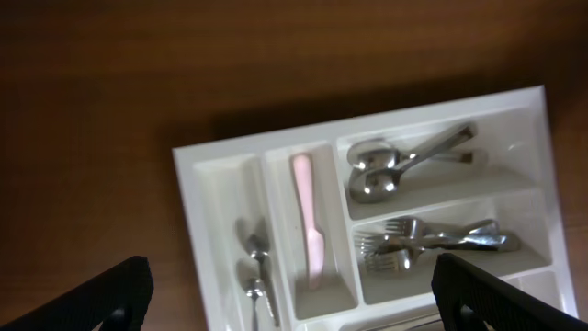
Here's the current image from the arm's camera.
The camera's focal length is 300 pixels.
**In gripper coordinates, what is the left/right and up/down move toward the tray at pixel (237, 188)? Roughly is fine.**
Left by 7cm, down by 12cm.

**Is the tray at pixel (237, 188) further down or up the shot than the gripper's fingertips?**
Up.

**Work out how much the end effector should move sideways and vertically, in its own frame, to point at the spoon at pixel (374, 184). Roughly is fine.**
Right by 10cm, down by 12cm.

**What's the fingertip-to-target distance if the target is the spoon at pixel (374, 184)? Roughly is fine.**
31cm.

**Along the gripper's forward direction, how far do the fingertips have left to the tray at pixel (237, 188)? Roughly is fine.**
26cm.

